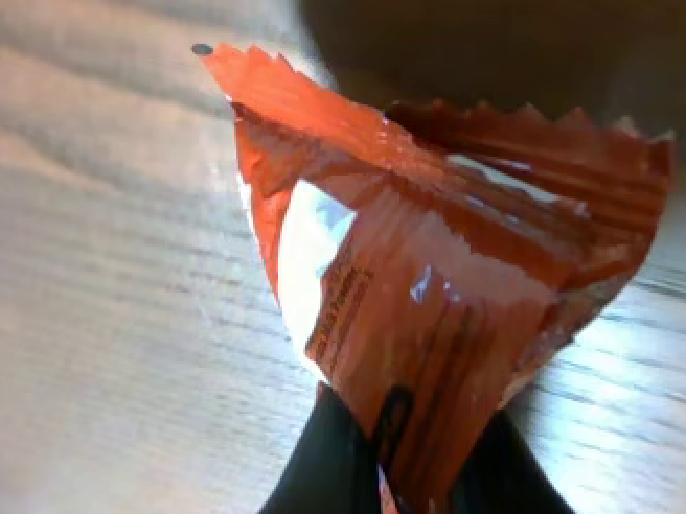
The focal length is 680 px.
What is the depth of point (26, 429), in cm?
17.6
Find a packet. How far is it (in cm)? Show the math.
Position in the image: (452, 222)
Opposite edges: (375, 446), (440, 103)
Apparent span = √((440 − 375)² + (446 − 103)²) = 349 px
Real span ≈ 3.9 cm
Distance = focal length × real span ÷ apparent span = 680 × 3.9 ÷ 349 = 7.6 cm
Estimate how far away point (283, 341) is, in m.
0.12
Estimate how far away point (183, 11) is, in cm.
9.5
